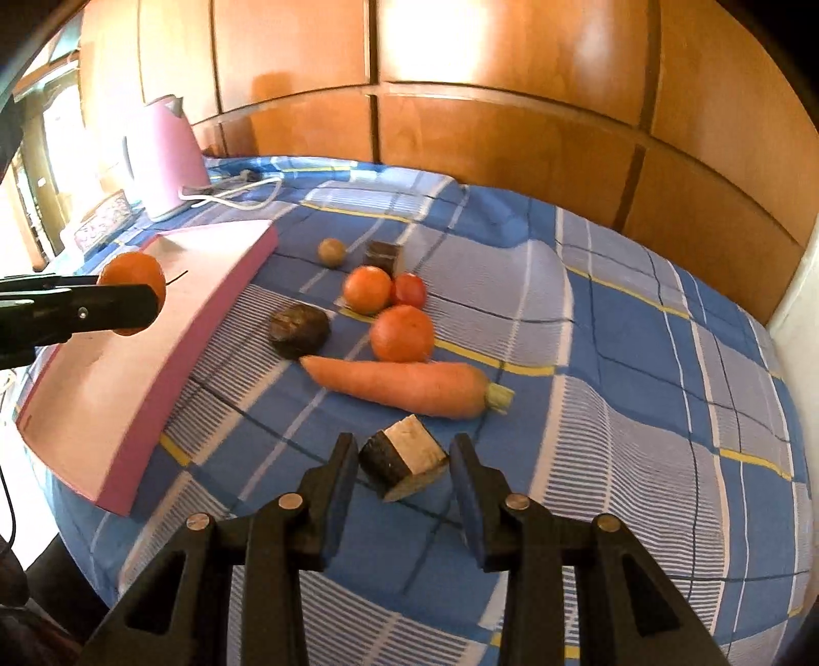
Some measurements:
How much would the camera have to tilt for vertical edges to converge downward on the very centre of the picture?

46 deg

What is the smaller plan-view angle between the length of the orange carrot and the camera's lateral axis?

9 deg

